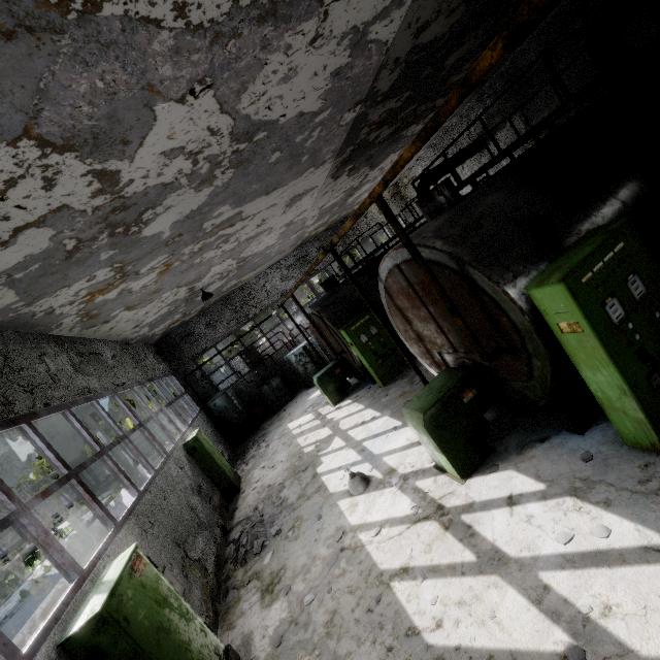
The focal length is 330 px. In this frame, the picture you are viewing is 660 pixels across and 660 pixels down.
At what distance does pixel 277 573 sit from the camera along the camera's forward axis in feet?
20.8

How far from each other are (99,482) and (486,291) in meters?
50.8

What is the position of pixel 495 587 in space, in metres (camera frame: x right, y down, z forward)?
(1.88, 2.92, 3.75)

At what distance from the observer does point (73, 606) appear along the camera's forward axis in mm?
3922

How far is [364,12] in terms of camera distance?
199 inches

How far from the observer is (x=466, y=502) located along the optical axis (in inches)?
197

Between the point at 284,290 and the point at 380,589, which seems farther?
the point at 284,290

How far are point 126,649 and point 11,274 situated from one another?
212 inches

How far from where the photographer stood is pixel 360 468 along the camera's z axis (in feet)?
25.4

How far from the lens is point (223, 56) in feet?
13.4

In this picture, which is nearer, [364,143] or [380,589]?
[380,589]

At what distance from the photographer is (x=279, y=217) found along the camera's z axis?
1181 cm

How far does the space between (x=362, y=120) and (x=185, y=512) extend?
10924mm

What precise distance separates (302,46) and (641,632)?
7610mm

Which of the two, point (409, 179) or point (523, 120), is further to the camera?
point (409, 179)

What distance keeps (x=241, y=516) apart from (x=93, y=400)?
512cm

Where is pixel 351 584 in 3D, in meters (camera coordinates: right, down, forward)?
(0.32, 3.88, 5.04)

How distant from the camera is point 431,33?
7.00 meters

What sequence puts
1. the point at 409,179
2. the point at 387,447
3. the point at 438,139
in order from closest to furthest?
the point at 387,447
the point at 438,139
the point at 409,179

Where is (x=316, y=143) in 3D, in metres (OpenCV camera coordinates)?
(-0.35, -4.63, 8.20)

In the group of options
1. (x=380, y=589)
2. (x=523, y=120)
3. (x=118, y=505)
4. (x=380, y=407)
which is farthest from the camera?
(x=118, y=505)

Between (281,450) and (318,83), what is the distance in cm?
1115

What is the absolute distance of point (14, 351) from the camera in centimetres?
633
